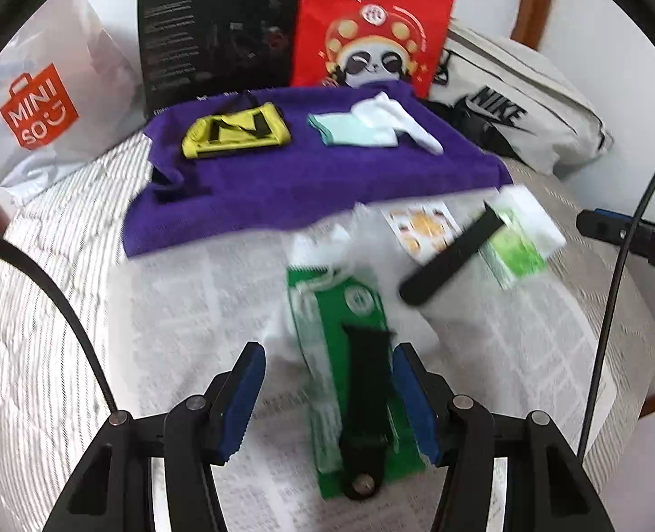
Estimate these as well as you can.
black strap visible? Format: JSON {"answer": true}
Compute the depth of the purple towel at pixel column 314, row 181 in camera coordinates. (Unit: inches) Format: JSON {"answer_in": 7}
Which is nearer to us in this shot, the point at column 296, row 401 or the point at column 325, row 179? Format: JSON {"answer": "point at column 296, row 401"}
